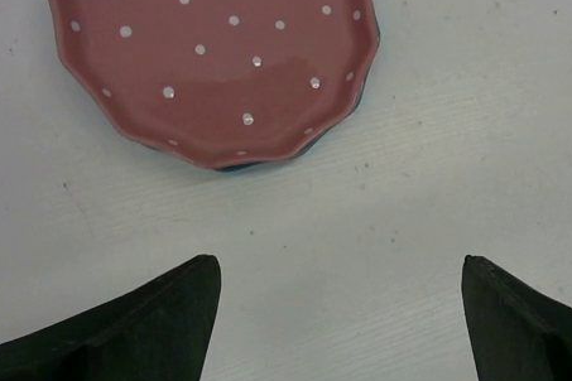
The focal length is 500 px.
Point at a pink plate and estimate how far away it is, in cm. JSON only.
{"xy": [216, 23], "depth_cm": 31.0}
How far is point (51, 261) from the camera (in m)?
0.313
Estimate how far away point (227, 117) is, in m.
0.312
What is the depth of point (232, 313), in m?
0.336
